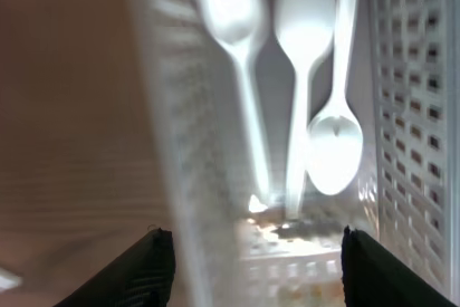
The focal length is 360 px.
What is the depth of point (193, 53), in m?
0.243
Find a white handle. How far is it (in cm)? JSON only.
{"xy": [300, 102], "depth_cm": 24.5}
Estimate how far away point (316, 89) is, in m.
0.243
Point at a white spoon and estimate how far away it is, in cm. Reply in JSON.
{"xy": [233, 12], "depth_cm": 23.5}
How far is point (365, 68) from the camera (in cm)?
23.9
